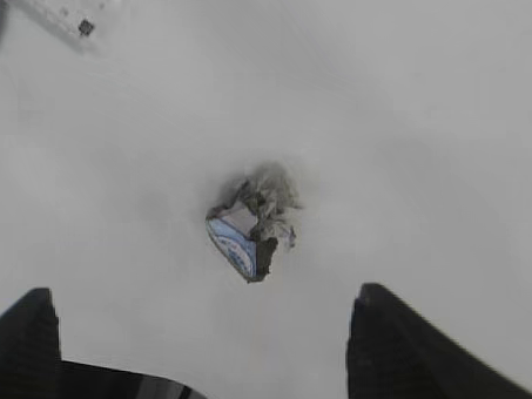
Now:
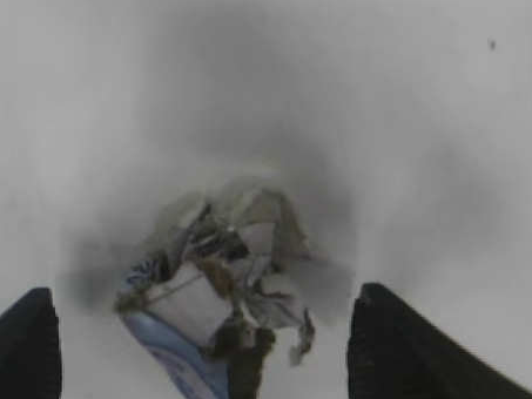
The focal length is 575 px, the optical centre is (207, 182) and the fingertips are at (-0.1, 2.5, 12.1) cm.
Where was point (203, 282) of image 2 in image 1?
[245, 209]
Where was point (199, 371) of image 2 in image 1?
[243, 247]
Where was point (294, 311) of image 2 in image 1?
[286, 228]
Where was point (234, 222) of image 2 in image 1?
[259, 187]
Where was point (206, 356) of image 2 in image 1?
[246, 239]
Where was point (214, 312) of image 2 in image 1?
[250, 219]
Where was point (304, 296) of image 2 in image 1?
[291, 221]
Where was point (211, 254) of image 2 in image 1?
[249, 199]
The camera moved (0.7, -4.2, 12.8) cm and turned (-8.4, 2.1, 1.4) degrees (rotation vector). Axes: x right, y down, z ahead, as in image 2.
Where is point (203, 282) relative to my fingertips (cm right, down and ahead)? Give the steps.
Match in image 1: (245, 209)
Lens distortion: small
Corrected for the turn = (245, 209) rotated by (8.4, -2.1, -1.4) degrees = (224, 124)
Parallax in y = 124 - 282 = -158 px
Pixels from centre = 124 - 182 = -58 px
Depth = (focal length × move down - pixels from centre × move ahead) / parallax = (575 × (-4.2) - (-58) × 12.8) / (-158) = (-2415 - (-742.4)) / (-158) = -1672.6 / (-158) = 10.6 cm
Right of the camera = (x - centre x) × depth / focal length = (203 - 207) × 10.6 / 575 = -0.1 cm
Down from the camera = (y - centre y) × depth / focal length = (282 - 182) × 10.6 / 575 = 1.8 cm
Offset = (right, down, depth) - fingertips = (-0.1, 1.8, 10.6) - (-0.1, 2.5, 12.1) = (0.0, -0.7, -1.5) cm
Is that point where the fingertips would close? maybe
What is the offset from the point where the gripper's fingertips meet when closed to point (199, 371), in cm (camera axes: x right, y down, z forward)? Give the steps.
Match in image 1: (243, 247)
Lens distortion: small
Corrected for the turn = (243, 247) rotated by (8.4, -2.1, -1.4) degrees = (222, 162)
Parallax in y = 162 - 371 = -209 px
Pixels from centre = 162 - 182 = -20 px
Depth = (focal length × move down - pixels from centre × move ahead) / parallax = (575 × (-4.2) - (-20) × 12.8) / (-209) = (-2415 - (-256)) / (-209) = -2159 / (-209) = 10.3 cm
Right of the camera = (x - centre x) × depth / focal length = (199 - 207) × 10.3 / 575 = -0.1 cm
Down from the camera = (y - centre y) × depth / focal length = (371 - 182) × 10.3 / 575 = 3.4 cm
Offset = (right, down, depth) - fingertips = (-0.1, 3.4, 10.3) - (-0.1, 2.5, 12.1) = (0.0, 0.9, -1.8) cm
Is that point where the fingertips would close? yes
